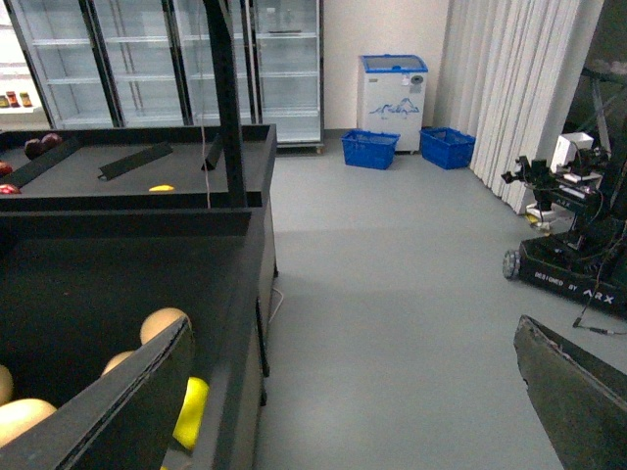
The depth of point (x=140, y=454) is 77 mm.
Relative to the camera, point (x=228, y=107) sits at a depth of 890 mm.
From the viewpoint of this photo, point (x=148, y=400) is 78 mm away.
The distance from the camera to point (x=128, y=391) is 72 mm.
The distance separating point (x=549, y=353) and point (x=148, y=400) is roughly 86 mm.
